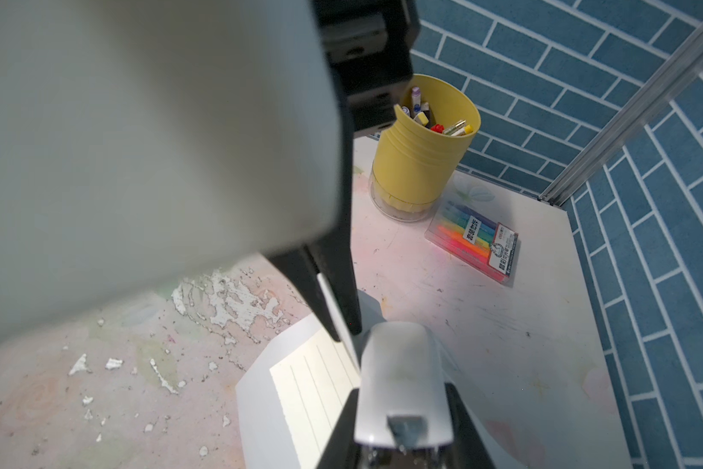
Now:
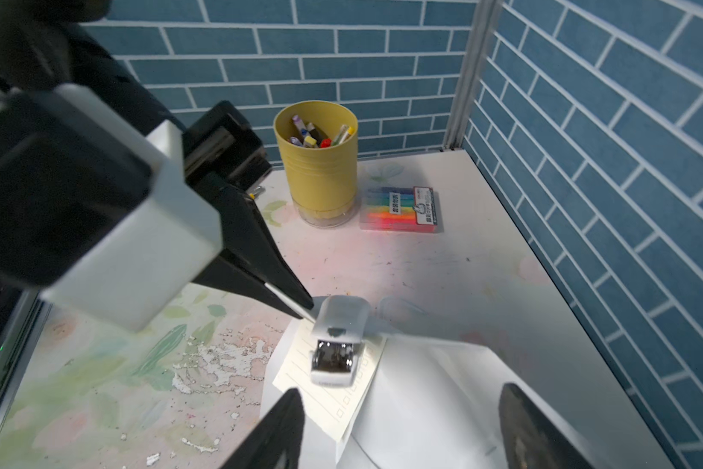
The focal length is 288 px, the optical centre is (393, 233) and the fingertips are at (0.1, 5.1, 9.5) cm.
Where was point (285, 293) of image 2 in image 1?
[335, 298]
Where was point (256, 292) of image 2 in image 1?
[303, 280]
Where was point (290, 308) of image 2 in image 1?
[331, 322]
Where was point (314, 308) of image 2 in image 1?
[360, 335]
